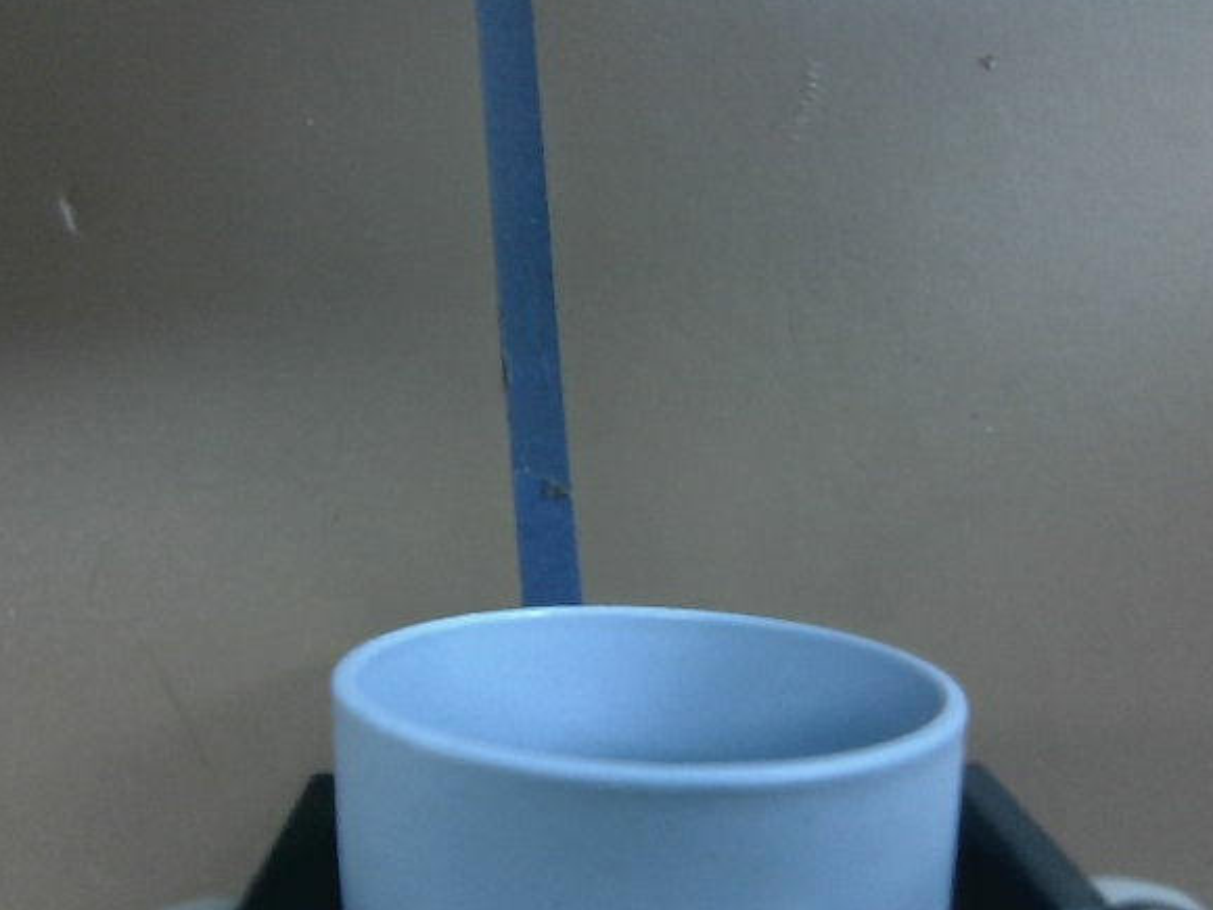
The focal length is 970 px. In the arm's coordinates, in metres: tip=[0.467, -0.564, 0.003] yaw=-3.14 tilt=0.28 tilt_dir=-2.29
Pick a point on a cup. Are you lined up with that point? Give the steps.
Cup: at (638, 823)
Going straight down, the gripper lands at: (641, 796)
Error right in the picture ≈ -0.016 m
Error up in the picture ≈ 0.014 m (measured in the arm's xy plane; from this camera angle, the point appears below the landing spot)
Picture right, in the arm's axes = (cos(yaw), sin(yaw)) = (cos(-3.14), sin(-3.14)) = (-1.000, -0.002)
Picture up, in the arm's axes = (-sin(yaw), cos(yaw)) = (0.002, -1.000)
Move = error right × picture right + error up × picture up = -0.016 × (-1.000, -0.002) + 0.014 × (0.002, -1.000) = (0.016, -0.014) m
Target = tip + move = (0.467, -0.564) + (0.016, -0.014) = (0.483, -0.578) m
Distance to move = √(0.016² + (-0.014)²) = 0.021 m
Lined up (within 0.02 m)? 0.021 ≥ 0.02, so no
